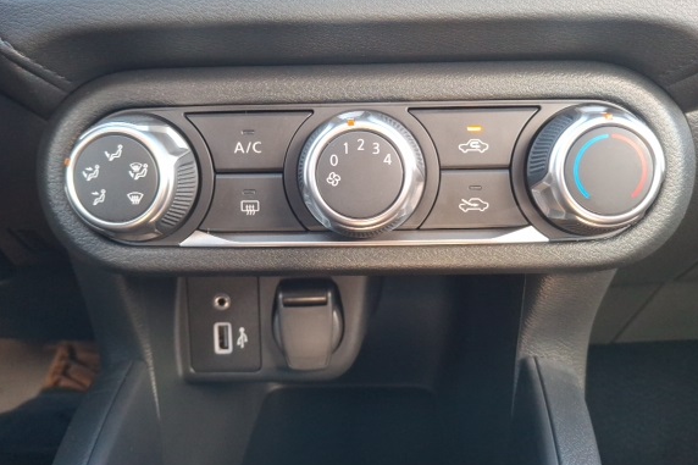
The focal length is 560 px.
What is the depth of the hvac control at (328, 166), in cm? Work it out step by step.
Opposite edges: (66, 181), (666, 170)
Actual span ≈ 26.0 cm
Span in pixels = √((666 − 66)² + (181 − 170)²) = 600 px
Distance from the camera = focal length × actual span ÷ span in pixels = 560 × 26.0 ÷ 600 = 24.3 cm
